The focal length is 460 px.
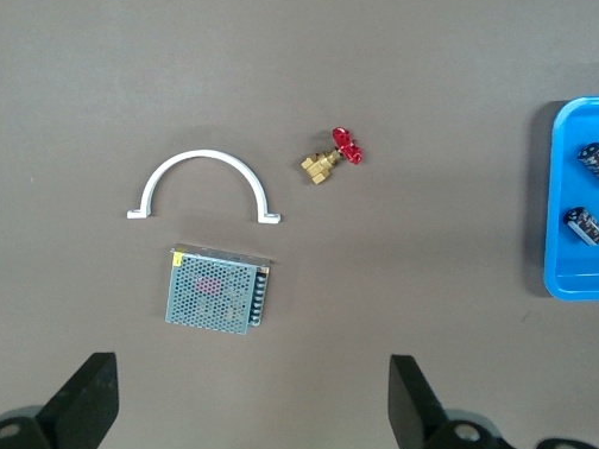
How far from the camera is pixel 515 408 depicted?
0.69 m

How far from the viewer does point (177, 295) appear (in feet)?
1.99

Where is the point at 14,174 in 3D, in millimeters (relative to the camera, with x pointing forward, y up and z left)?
(599, 68, 383)

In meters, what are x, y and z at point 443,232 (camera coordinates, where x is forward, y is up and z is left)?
(0.629, -0.010, -0.194)

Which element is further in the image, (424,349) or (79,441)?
(424,349)

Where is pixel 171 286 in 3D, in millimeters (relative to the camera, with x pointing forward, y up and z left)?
(604, -82, 169)

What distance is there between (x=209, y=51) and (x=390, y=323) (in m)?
0.44

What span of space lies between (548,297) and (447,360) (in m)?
0.16

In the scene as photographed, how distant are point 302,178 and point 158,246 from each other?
0.713 feet

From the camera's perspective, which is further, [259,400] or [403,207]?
[259,400]

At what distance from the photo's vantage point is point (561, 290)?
2.026ft

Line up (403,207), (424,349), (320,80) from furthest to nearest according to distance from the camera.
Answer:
(424,349), (403,207), (320,80)

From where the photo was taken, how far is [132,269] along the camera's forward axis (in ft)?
2.07

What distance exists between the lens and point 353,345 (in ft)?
2.17

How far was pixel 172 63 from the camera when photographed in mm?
573

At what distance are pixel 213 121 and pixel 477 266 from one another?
406 mm

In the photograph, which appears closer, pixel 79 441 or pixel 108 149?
pixel 79 441

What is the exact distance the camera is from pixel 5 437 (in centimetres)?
10.1

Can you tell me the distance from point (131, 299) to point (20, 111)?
29.2 cm

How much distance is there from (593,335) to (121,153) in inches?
27.51

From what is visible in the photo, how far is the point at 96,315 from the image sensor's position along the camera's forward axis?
646 millimetres

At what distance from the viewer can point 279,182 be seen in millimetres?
610

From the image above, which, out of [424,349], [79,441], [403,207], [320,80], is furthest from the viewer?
[424,349]
